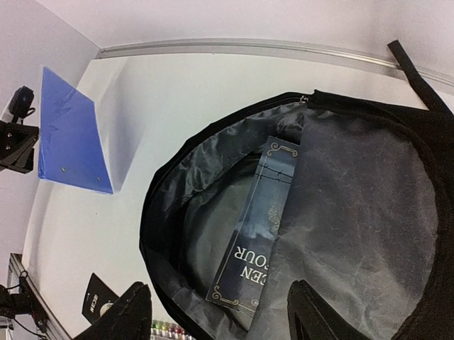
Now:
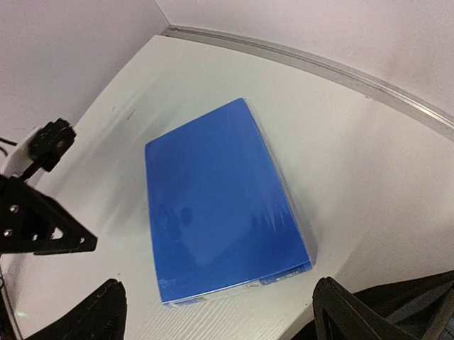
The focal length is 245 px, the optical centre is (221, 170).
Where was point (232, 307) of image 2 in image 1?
hidden
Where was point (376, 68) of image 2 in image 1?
[219, 32]
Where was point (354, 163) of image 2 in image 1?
[205, 95]
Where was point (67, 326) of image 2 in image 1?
on the gripper
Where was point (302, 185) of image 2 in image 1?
[178, 119]
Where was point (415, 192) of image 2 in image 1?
[246, 97]
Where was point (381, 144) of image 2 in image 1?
[222, 78]
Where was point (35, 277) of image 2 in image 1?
[50, 252]
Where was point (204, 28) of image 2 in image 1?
[121, 45]
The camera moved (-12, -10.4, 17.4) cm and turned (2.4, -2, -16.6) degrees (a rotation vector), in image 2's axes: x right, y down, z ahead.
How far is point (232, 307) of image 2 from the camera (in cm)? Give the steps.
Match in image 1: hidden, so can't triangulate
Estimated depth ≈ 22.3 cm
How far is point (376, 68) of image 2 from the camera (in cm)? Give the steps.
Match in image 1: (219, 32)
Lens distortion: too large to triangulate
Estimated depth ≈ 26.3 cm
